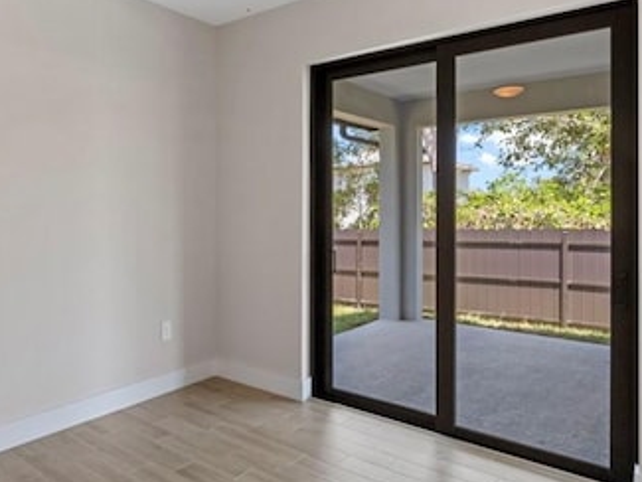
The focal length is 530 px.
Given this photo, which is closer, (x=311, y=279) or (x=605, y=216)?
(x=605, y=216)

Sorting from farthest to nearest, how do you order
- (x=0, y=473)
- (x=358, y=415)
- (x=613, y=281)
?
(x=358, y=415) → (x=613, y=281) → (x=0, y=473)

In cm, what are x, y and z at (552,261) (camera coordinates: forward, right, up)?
(306, 116, -10)

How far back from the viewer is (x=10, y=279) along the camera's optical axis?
8.20 feet

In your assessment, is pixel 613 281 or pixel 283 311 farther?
pixel 283 311

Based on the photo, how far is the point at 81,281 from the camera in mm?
2883

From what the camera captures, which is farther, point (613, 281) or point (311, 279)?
point (311, 279)

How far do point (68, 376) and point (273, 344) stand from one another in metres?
1.37

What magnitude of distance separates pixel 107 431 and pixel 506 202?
2.51 m

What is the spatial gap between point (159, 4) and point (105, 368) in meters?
2.37

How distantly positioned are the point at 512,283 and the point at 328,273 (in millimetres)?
1073

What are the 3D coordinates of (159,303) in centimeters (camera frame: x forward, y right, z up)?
(342, -110, -42)

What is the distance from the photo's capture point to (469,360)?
351 cm

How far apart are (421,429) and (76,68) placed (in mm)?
2844

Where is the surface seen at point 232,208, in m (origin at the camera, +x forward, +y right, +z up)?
(3.80, -0.67, 0.24)

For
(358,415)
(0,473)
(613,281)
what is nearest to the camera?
(0,473)

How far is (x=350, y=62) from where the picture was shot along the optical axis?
340 cm

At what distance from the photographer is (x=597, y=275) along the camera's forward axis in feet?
9.41

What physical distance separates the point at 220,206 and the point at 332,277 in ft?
3.23

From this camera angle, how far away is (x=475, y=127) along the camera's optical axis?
305cm

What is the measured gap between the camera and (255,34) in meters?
3.61

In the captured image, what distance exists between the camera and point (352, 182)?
12.0ft

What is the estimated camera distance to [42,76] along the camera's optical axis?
2592 mm
